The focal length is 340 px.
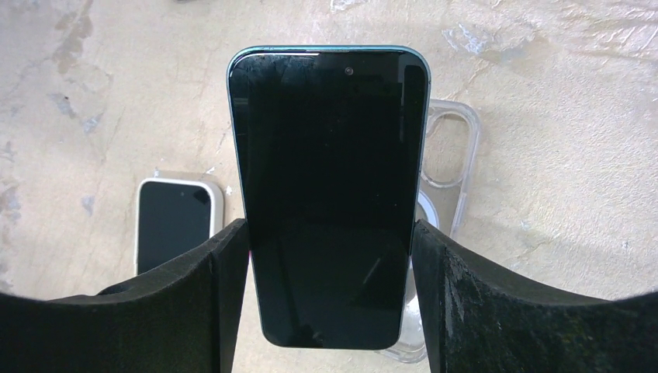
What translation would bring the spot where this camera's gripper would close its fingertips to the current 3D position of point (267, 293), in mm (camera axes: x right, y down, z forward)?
(-30, 32, 7)

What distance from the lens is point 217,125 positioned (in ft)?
0.81

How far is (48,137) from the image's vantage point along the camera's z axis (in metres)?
0.31

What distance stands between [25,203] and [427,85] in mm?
398

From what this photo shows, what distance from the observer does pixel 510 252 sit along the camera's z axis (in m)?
0.18

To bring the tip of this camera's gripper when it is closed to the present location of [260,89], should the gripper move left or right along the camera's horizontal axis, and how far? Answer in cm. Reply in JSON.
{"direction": "left", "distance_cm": 2.5}

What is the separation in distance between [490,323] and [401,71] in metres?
0.09

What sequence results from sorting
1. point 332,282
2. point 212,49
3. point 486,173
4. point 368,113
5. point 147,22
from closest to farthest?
point 368,113 → point 332,282 → point 486,173 → point 212,49 → point 147,22

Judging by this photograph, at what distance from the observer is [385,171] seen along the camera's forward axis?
0.13 metres

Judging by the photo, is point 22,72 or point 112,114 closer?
point 112,114

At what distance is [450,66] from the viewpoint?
0.19 metres

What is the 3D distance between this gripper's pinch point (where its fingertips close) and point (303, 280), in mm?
28

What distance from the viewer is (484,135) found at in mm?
187

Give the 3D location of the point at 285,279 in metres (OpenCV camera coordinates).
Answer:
(-0.022, 0.039, 0.152)

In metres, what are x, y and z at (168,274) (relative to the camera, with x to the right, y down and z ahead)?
(-0.043, 0.021, 0.086)

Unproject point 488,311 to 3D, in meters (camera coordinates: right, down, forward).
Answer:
(0.034, 0.027, 0.075)

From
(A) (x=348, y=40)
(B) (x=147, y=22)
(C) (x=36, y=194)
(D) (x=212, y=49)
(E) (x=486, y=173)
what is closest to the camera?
(E) (x=486, y=173)

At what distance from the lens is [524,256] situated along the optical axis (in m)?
0.18

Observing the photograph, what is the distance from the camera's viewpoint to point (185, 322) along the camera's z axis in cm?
8.1

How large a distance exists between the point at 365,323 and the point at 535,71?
15.7cm

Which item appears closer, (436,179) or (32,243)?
(436,179)

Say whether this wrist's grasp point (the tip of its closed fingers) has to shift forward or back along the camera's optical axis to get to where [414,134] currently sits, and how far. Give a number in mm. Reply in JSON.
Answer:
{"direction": "back", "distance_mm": 25}

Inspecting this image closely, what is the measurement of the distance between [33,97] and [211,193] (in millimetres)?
233

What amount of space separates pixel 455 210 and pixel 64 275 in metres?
0.35

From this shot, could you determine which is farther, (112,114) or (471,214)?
(112,114)

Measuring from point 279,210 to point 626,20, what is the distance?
19.0 cm

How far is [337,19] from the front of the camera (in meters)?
0.21
